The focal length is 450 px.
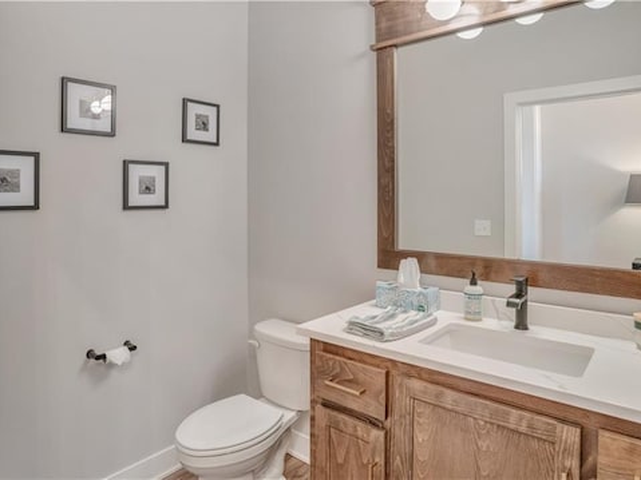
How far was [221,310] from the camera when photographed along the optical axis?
7.78 feet

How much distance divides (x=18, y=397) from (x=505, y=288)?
1853mm

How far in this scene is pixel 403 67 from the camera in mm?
1864

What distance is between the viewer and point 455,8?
1.67 meters

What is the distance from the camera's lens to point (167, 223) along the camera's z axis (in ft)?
6.89

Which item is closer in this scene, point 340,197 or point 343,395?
point 343,395

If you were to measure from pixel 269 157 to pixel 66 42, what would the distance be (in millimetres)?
1026

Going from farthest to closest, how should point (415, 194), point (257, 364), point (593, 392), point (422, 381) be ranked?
point (257, 364)
point (415, 194)
point (422, 381)
point (593, 392)

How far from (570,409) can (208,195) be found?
1792mm

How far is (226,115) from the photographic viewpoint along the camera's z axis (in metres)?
2.35

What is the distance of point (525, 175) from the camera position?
1.62 m

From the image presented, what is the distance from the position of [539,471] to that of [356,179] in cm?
130

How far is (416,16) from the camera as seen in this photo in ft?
5.87

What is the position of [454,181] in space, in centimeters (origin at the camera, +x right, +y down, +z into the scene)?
(52, -23, 179)

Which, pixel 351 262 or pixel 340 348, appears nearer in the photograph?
pixel 340 348

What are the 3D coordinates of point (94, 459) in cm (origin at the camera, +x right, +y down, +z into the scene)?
(-97, 94, 187)

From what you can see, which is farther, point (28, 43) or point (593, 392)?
point (28, 43)

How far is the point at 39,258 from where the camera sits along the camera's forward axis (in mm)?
1678

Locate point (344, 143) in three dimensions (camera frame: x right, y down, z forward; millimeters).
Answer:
(107, -440, 2050)

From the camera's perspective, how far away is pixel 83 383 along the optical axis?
1831 millimetres

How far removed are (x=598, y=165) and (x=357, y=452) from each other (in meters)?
1.18

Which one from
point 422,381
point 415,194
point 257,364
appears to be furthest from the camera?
point 257,364

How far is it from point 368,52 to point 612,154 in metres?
1.02
